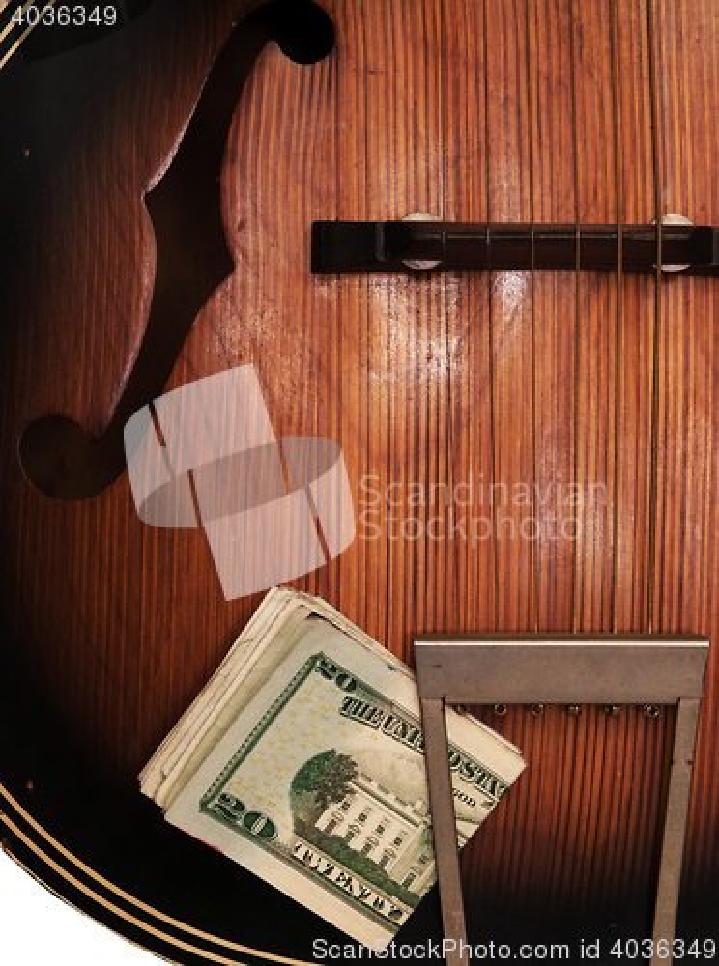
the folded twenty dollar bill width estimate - 3.0 inches
